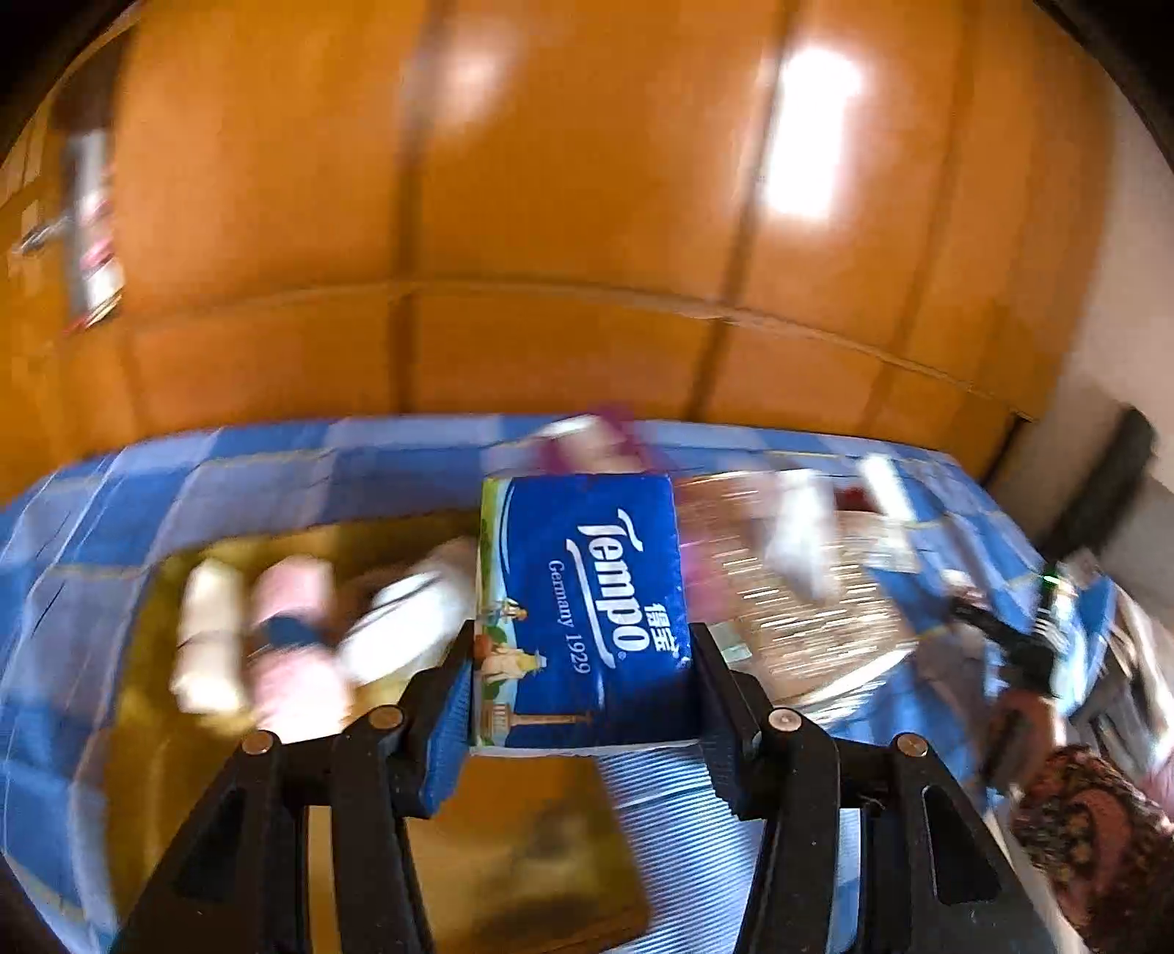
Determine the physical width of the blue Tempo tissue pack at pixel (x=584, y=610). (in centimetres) 5 cm
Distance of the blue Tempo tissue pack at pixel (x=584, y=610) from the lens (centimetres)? 10 cm
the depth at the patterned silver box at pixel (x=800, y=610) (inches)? 8 in
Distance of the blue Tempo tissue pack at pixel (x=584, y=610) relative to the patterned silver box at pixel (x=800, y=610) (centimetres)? 16 cm
